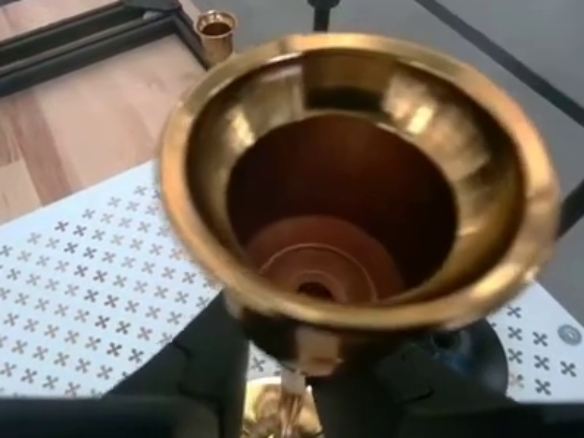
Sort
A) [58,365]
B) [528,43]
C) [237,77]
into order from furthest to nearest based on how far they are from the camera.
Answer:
[528,43], [58,365], [237,77]

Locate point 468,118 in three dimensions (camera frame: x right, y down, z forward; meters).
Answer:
(0.026, -0.015, 0.074)

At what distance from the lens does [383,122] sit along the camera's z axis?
8.2 cm

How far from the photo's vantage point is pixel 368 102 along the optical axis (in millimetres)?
81

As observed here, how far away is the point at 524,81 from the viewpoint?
6.137 feet

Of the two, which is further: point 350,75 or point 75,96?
point 75,96

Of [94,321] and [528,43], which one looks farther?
[528,43]

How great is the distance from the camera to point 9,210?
437mm

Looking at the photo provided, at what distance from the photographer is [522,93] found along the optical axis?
183.2cm

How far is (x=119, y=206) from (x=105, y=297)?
5.6 cm

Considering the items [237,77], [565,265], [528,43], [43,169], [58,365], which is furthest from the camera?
[528,43]

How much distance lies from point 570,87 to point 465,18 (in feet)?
1.665

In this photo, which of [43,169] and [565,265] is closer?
[43,169]

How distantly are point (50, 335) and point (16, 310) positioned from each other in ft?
0.078

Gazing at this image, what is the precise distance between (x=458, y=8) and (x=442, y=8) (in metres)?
0.068

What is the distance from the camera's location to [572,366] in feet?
0.764

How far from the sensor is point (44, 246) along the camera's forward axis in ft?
0.808

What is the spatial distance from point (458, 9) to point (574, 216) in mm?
2265

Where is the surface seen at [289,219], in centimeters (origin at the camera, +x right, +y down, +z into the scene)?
(-0.1, 0.0, 9.4)

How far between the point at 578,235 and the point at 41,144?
148.0cm

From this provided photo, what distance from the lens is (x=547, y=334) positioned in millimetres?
240

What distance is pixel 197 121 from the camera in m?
0.066

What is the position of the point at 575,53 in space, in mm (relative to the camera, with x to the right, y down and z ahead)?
(1076, -633, 1974)
